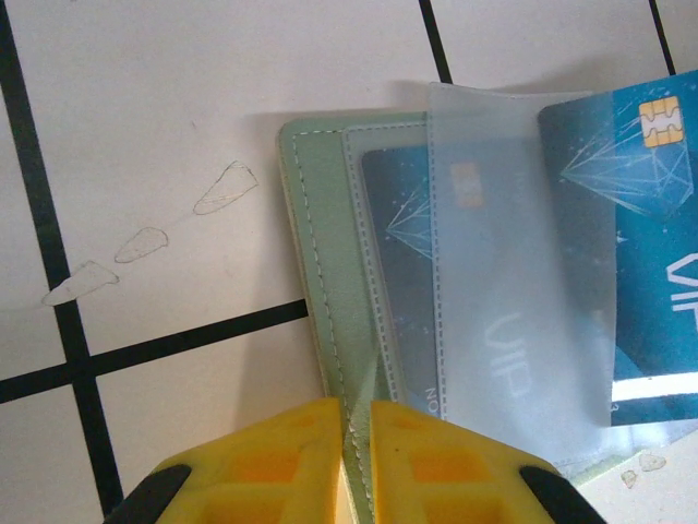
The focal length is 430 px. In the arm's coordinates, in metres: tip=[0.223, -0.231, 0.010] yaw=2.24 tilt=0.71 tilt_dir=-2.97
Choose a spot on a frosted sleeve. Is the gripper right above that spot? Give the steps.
Frosted sleeve: pixel (513, 251)
Spot straight below the gripper: (353, 421)
Gap right in the picture ≈ 0.041 m
Gap up in the picture ≈ 0.039 m
Picture right, in the arm's axes = (cos(yaw), sin(yaw)) = (cos(2.24), sin(2.24)) = (-0.620, 0.784)
Picture up, in the arm's axes = (-sin(yaw), cos(yaw)) = (-0.784, -0.620)
Move = gap right × picture right + gap up × picture up = 0.041 × (-0.620, 0.784) + 0.039 × (-0.784, -0.620) = (-0.056, 0.008) m
Goal = tip + move = (0.223, -0.231) + (-0.056, 0.008) = (0.167, -0.223) m
Distance to move = √((-0.056)² + 0.008²) = 0.057 m
Lined up (within 0.02 m)? 0.057 ≥ 0.02, so no
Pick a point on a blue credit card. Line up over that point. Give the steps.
Blue credit card: pixel (654, 251)
Spot straight below the gripper: (353, 421)
Gap right in the picture ≈ 0.073 m
Gap up in the picture ≈ 0.039 m
Picture right, in the arm's axes = (cos(yaw), sin(yaw)) = (cos(2.24), sin(2.24)) = (-0.620, 0.784)
Picture up, in the arm's axes = (-sin(yaw), cos(yaw)) = (-0.784, -0.620)
Move = gap right × picture right + gap up × picture up = 0.073 × (-0.620, 0.784) + 0.039 × (-0.784, -0.620) = (-0.076, 0.033) m
Goal = tip + move = (0.223, -0.231) + (-0.076, 0.033) = (0.147, -0.198) m
Distance to move = √((-0.076)² + 0.033²) = 0.083 m
Lined up before moving (within 0.02 m)? 0.083 ≥ 0.02, so no
